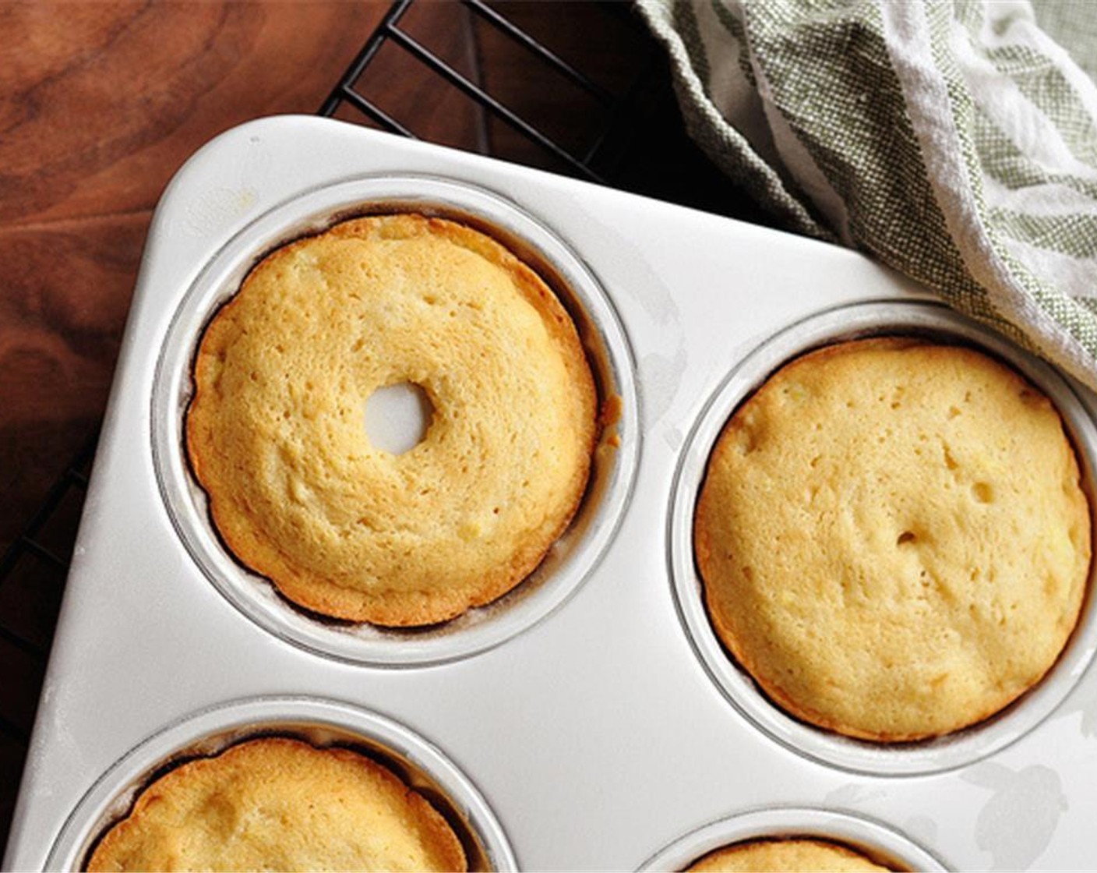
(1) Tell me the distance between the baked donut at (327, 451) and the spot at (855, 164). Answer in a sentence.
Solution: I'd say 5.0 inches.
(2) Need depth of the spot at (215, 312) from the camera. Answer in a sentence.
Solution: It's about 18.6 inches away.
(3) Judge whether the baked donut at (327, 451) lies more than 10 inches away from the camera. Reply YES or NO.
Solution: YES
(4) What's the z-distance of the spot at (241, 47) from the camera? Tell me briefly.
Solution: Looks like 21.2 inches.
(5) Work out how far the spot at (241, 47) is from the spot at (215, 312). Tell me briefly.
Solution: ~3.7 inches
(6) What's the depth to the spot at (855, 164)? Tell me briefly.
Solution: Around 18.9 inches.
